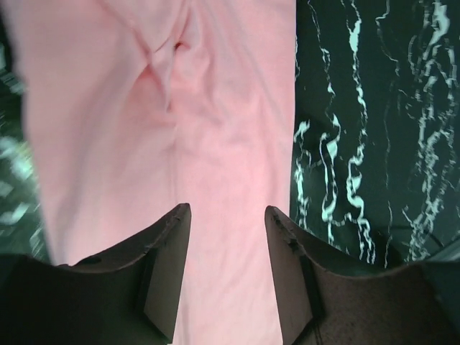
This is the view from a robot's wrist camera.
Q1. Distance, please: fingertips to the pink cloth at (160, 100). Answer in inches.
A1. 4.2 inches.

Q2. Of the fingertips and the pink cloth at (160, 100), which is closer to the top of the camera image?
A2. The pink cloth at (160, 100).

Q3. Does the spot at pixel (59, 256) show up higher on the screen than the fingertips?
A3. No.

